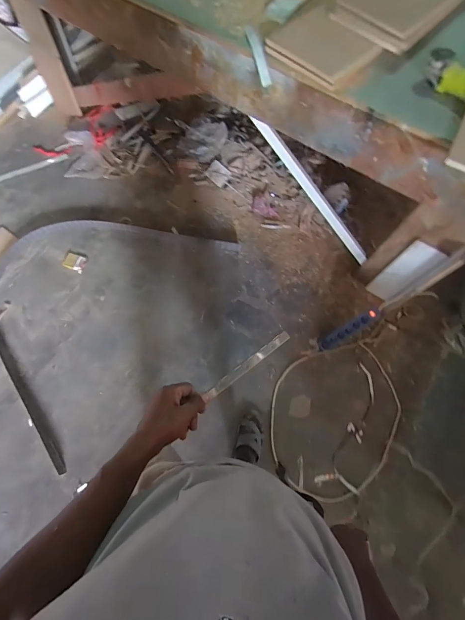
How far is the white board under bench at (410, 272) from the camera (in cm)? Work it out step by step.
Edges: (372, 293), (433, 247)
Real size: about 33.7 cm
Size in pixels = sqrt((433 - 372)^2 + (293 - 247)^2) = 76 px
Focal length: about 310 px
Depth = focal length * real size / size in pixels = 310 * 33.7 / 76 = 137.5 cm
